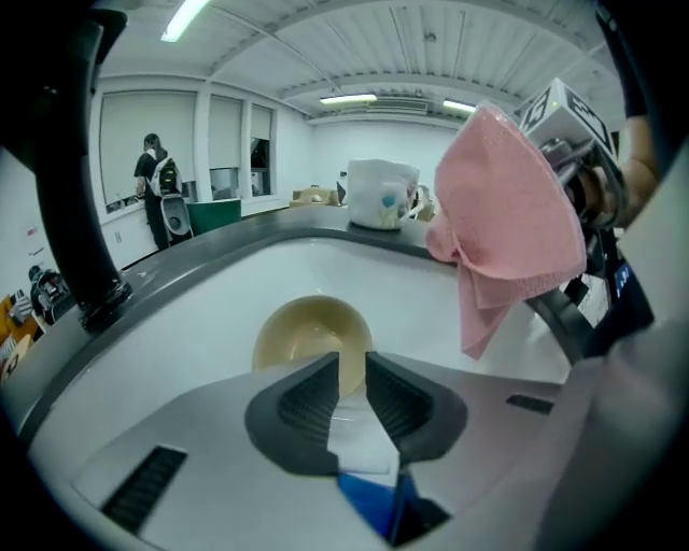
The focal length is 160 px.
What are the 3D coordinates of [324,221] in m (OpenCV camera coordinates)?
(-0.034, -0.081, 0.239)

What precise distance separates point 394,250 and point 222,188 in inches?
156.15

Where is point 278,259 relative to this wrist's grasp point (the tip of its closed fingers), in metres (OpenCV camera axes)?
(-0.083, -0.069, 0.059)

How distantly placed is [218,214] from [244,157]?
1574mm

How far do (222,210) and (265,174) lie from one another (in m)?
1.916

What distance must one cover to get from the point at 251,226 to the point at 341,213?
0.520ft

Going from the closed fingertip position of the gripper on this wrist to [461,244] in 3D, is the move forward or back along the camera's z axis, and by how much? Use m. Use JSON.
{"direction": "back", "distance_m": 0.033}

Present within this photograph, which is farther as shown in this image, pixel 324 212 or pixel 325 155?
pixel 325 155

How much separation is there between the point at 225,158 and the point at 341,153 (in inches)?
115.69

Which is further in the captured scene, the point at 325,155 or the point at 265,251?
the point at 325,155

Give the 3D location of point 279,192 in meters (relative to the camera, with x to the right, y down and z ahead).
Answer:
(-1.744, -2.111, 3.738)

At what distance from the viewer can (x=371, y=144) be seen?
3522mm

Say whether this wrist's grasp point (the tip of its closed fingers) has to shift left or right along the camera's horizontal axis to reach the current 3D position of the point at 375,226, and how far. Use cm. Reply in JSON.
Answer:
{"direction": "right", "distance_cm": 2.8}

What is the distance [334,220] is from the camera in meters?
0.245

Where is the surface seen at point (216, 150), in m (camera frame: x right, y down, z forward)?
(-2.462, -2.348, 2.115)

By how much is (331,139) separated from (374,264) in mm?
5231

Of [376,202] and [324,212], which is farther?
[324,212]

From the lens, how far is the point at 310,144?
3.934 m

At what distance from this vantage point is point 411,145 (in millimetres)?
3198

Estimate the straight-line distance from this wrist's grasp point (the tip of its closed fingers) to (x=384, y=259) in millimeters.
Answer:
103

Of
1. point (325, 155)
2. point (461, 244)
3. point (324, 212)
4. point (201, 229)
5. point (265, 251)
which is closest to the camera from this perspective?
point (461, 244)

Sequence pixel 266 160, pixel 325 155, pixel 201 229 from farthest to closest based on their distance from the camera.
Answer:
pixel 325 155 → pixel 266 160 → pixel 201 229

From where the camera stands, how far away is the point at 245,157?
2604 millimetres

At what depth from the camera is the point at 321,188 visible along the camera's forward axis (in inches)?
107.15

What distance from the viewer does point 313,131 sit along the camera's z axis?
3775mm

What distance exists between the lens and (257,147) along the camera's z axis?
2.902 m

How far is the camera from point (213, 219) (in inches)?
80.17
